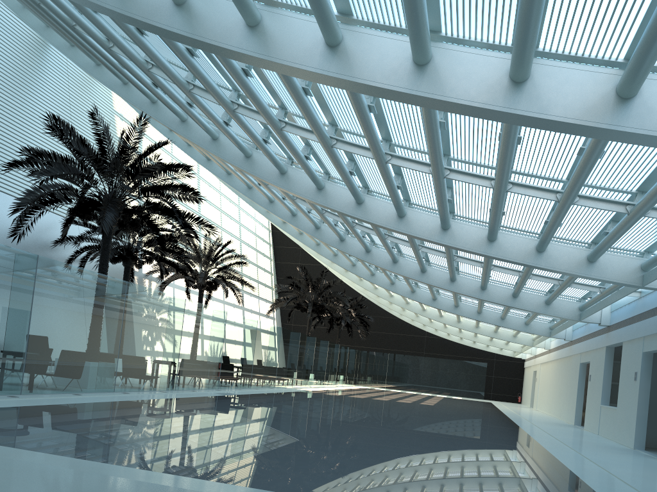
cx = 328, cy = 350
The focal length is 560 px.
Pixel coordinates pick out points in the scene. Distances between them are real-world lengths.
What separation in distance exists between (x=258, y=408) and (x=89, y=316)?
14.2 feet

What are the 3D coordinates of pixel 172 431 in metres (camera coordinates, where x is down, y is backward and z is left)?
(1.19, -8.15, 2.27)

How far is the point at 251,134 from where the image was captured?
34.4 ft

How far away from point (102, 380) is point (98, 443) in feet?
21.9

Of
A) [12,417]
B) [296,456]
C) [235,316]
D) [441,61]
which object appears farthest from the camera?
[235,316]

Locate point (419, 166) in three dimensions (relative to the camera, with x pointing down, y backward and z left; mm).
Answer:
(-2871, -8760, -1422)

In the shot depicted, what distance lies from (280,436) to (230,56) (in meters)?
5.35

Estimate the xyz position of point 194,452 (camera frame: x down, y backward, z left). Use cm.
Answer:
(122, -661, 159)

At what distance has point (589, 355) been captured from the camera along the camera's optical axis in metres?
18.8

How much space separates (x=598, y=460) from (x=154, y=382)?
10669 mm

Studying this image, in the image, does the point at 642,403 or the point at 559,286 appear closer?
the point at 642,403

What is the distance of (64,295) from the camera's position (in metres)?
11.3

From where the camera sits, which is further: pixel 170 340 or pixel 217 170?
pixel 217 170

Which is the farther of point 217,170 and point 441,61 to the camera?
point 217,170

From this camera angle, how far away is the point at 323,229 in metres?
18.5

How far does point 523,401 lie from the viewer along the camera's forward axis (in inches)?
1529

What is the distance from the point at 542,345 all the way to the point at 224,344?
17005 mm

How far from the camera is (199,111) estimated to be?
12847 mm

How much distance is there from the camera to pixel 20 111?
64.0 feet

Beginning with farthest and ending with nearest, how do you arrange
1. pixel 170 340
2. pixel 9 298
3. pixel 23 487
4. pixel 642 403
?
pixel 170 340
pixel 642 403
pixel 9 298
pixel 23 487

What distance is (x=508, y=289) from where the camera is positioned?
16987mm

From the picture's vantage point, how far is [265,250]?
43491 millimetres

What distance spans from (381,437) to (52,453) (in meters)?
5.97
